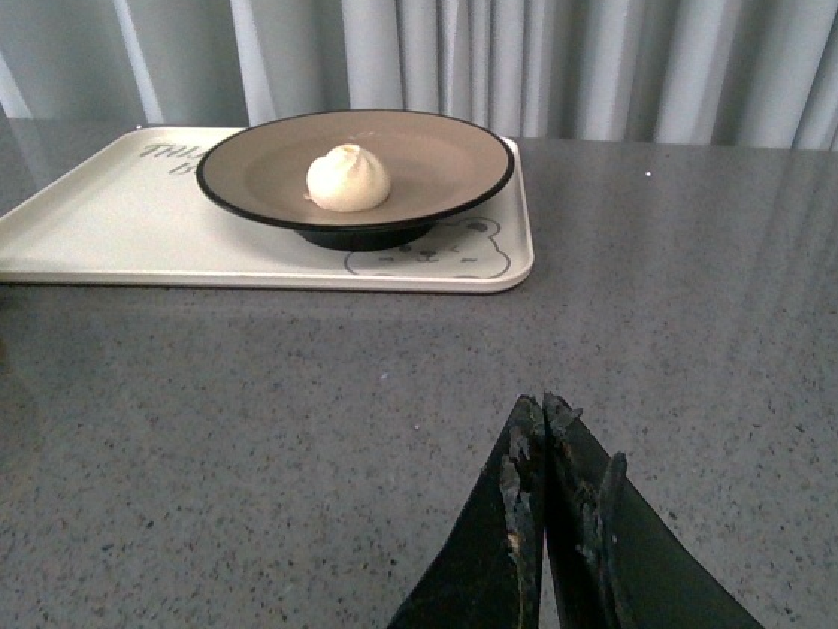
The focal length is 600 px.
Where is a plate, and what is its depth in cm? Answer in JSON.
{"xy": [445, 165], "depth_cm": 48.5}
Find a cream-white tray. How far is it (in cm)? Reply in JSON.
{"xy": [127, 218], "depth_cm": 46.8}
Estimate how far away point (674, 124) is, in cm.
64.8
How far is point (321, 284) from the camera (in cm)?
37.7
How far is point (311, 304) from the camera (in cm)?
37.3
